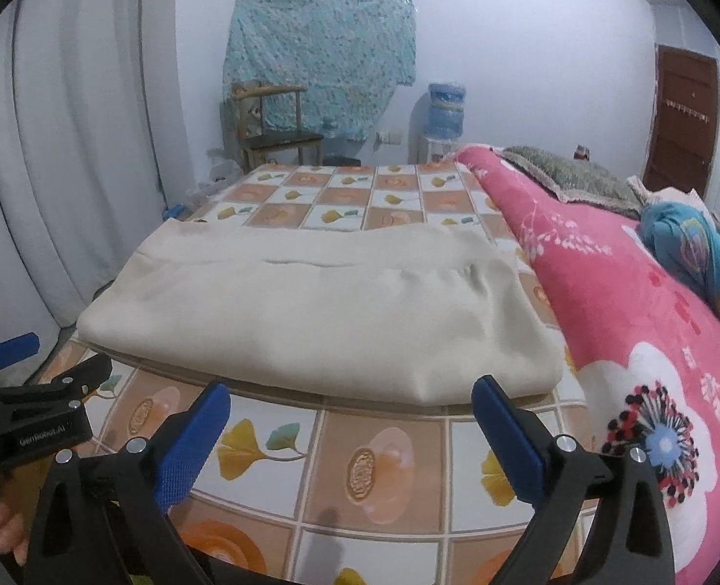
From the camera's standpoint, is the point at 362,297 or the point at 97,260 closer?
the point at 362,297

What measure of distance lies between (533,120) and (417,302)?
87.42 inches

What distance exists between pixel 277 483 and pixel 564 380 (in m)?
0.255

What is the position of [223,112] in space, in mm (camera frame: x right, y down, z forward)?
(-974, -1315, 1733)

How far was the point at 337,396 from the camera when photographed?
0.238m

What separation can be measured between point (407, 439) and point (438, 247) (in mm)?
211

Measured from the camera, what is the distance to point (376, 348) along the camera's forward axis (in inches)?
9.02

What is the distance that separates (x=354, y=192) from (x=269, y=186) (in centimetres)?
19.3

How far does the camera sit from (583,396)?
0.685ft

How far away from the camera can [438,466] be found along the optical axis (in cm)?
18.8

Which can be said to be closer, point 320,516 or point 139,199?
point 320,516

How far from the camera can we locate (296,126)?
1666 millimetres

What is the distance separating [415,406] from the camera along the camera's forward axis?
0.230 metres

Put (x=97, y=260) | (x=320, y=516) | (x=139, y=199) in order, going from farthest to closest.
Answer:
(x=139, y=199)
(x=97, y=260)
(x=320, y=516)

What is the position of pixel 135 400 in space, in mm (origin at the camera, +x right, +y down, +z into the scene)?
(-213, 103, 214)

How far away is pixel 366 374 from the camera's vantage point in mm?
217

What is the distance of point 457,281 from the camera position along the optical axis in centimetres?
28.9

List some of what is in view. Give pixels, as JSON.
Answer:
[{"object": "pink flowered blanket", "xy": [645, 328]}]
